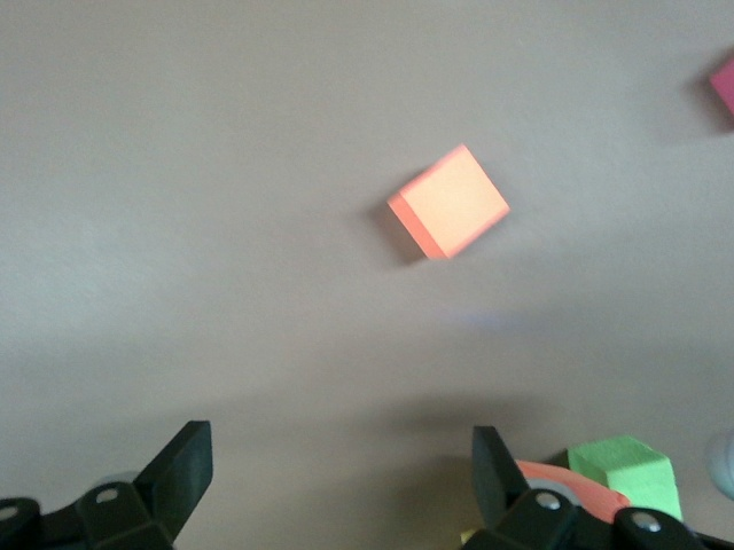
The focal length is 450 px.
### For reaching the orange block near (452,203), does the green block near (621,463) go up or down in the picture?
up

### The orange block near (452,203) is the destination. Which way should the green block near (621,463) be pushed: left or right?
left

